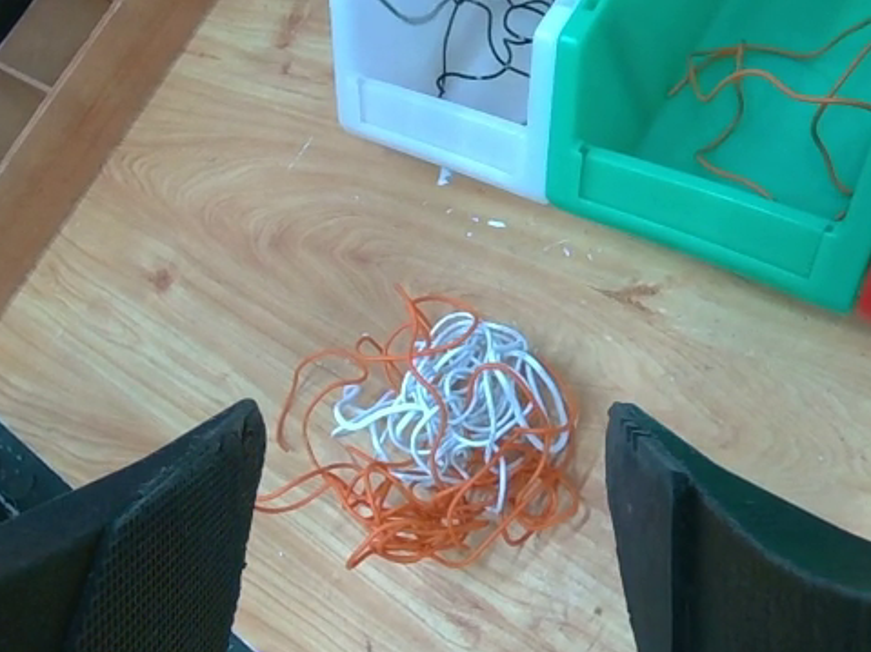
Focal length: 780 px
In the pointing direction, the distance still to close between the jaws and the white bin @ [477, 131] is 7.4 in.
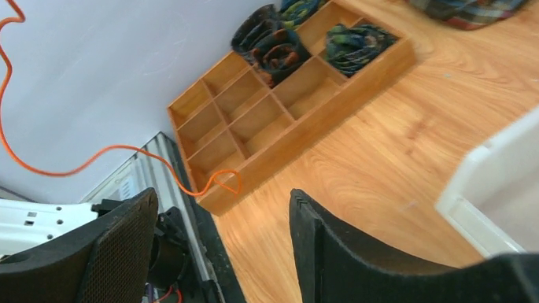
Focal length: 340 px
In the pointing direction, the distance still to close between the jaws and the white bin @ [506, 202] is 3.3 in.
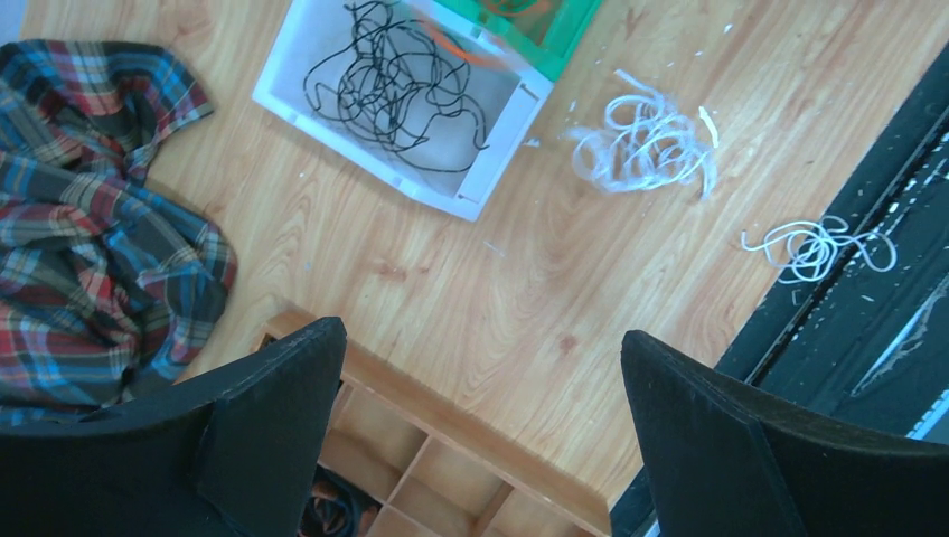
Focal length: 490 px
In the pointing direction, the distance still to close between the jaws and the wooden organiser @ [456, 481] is 2.4 in.
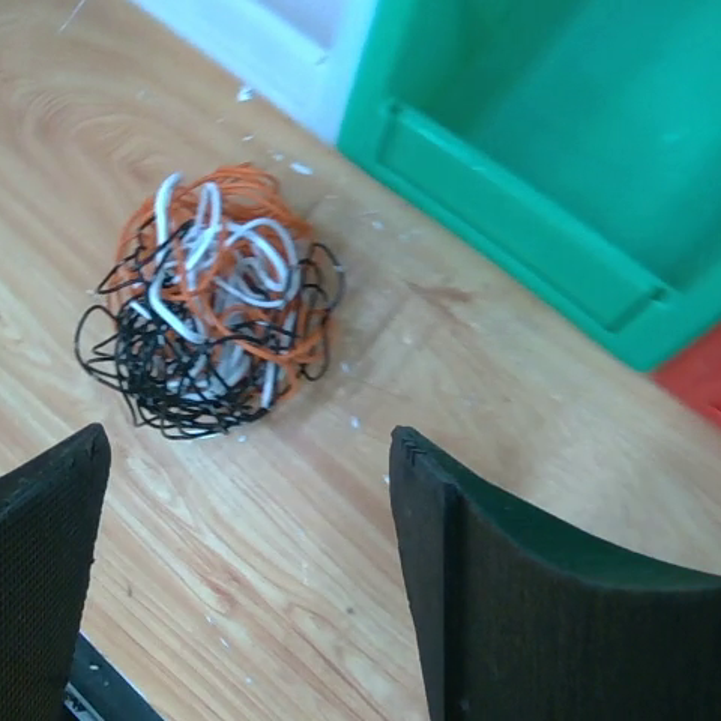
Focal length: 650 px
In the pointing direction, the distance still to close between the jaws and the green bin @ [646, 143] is 4.4 in.
